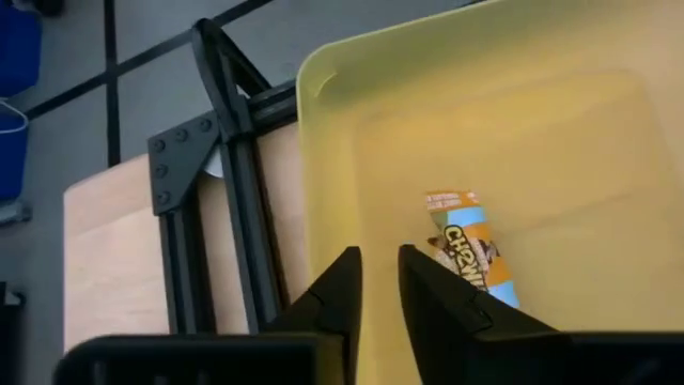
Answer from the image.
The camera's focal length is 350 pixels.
Suppose two grippers wait at opposite side edges of the image. Which one, right or left, has the longer reach to the yellow tray at [599, 139]? Left.
Swiping the granola bar at [469, 241] toward the gripper: left or right, from the camera's view? Left.
In a 1x2 grid whose cells are indexed by decreasing x, which cell contains the yellow tray at [599, 139], column 1 or column 0? Column 0.
